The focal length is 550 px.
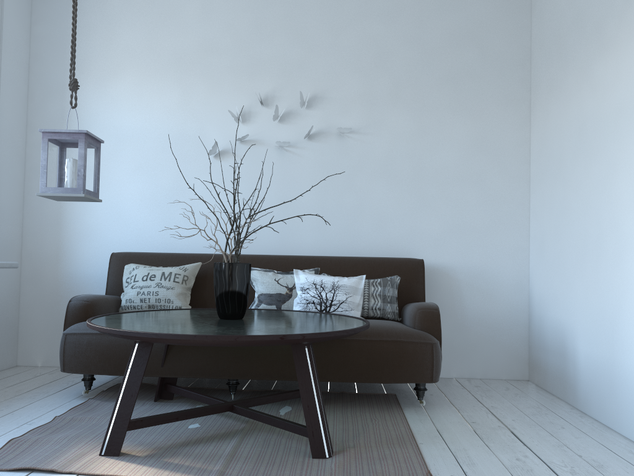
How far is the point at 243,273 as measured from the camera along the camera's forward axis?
259 cm

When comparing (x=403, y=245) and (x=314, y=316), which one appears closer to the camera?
(x=314, y=316)

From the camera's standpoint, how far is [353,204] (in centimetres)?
393

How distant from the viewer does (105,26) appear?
13.3ft

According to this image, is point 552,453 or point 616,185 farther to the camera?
point 616,185

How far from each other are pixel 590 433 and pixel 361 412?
1093mm

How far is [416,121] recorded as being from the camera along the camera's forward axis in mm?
3932

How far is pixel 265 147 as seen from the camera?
13.0 feet

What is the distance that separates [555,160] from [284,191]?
5.93 ft

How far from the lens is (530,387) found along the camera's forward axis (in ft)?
11.8

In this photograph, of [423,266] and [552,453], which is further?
[423,266]

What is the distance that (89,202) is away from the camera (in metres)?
3.99

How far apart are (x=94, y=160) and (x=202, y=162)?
49.8 inches

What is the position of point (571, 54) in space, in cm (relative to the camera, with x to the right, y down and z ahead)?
(150, -114, 324)

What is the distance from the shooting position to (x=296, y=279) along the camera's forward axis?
342 centimetres

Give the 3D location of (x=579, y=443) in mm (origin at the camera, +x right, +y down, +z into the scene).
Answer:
(1168, 867, 2439)

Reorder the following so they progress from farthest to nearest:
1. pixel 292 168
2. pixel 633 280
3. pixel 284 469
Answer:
pixel 292 168
pixel 633 280
pixel 284 469

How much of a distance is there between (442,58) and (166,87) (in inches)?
79.0

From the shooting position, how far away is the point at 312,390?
2.23 m

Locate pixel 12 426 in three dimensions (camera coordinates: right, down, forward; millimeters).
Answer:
(-1389, 815, 2506)

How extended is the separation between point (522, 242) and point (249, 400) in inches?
90.2

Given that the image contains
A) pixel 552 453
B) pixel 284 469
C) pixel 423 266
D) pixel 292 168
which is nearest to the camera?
pixel 284 469

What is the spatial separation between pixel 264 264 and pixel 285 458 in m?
1.70
